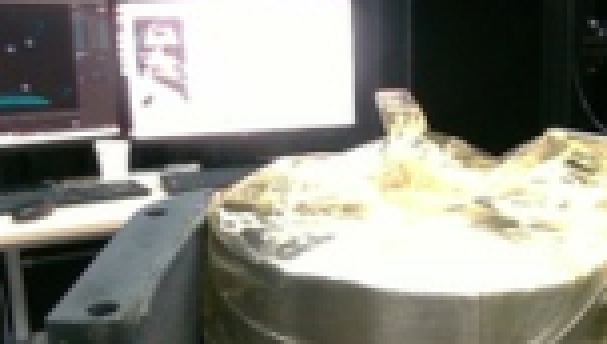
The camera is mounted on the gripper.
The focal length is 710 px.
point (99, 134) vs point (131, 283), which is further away point (99, 134)
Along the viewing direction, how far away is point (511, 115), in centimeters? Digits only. 153
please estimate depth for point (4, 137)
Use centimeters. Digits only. 179
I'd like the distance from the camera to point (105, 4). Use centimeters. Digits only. 190
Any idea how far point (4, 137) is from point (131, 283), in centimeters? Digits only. 185
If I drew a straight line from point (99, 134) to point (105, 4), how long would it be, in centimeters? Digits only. 34
